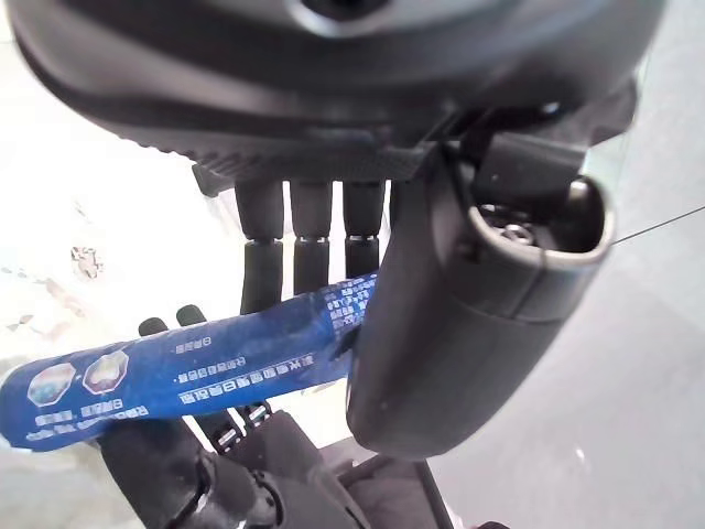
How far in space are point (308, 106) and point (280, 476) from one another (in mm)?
172

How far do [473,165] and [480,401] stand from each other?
4.4 centimetres

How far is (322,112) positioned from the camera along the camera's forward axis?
4.7 centimetres

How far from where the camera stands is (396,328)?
0.065 meters

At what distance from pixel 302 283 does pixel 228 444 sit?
12.3cm

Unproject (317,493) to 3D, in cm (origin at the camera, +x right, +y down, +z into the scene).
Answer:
(-1.7, 10.8, 16.5)

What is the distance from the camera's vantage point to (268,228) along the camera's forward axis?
13.3cm

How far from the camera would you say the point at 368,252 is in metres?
0.145

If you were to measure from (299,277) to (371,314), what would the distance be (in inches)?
3.28

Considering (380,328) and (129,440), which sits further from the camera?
(129,440)

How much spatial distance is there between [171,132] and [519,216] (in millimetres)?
56

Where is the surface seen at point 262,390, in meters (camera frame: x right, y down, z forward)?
(-0.032, 0.041, 0.117)

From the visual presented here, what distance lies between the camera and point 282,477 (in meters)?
0.161

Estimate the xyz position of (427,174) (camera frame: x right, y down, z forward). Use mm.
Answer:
(13, -17, 57)

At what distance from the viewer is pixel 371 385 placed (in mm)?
76

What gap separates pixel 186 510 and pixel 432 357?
0.105 metres

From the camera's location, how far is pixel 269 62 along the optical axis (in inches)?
1.66

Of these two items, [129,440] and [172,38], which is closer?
[172,38]

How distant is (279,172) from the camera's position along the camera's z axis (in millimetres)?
66

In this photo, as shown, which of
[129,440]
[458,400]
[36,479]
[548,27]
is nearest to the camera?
[548,27]

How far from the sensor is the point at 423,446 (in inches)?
3.07

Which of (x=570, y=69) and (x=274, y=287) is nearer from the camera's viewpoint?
(x=570, y=69)

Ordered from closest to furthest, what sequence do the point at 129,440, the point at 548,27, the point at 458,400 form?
the point at 548,27, the point at 458,400, the point at 129,440
